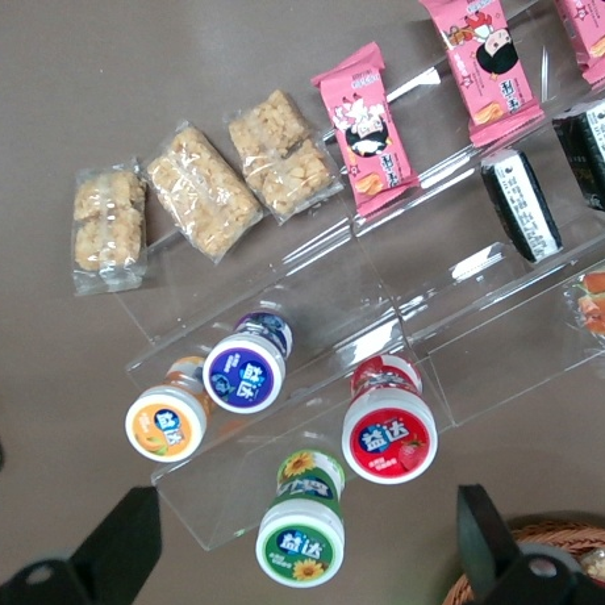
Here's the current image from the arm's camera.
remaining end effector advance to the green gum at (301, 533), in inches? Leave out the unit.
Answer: 5.5
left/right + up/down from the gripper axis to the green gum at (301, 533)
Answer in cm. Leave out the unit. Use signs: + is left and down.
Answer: +1.7, +9.7
